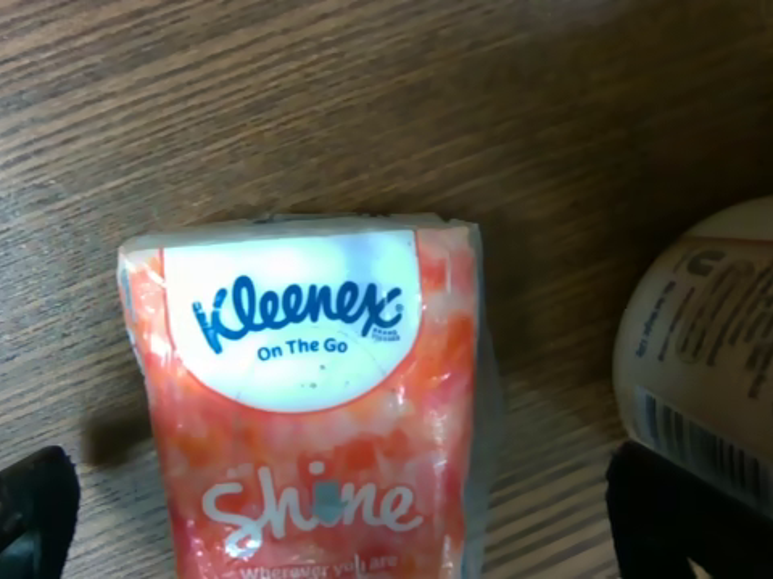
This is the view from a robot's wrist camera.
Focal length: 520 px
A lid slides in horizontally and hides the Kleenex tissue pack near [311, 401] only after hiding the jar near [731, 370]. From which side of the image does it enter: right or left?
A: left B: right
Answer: B
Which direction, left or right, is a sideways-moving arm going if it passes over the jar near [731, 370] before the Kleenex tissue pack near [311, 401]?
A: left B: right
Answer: A
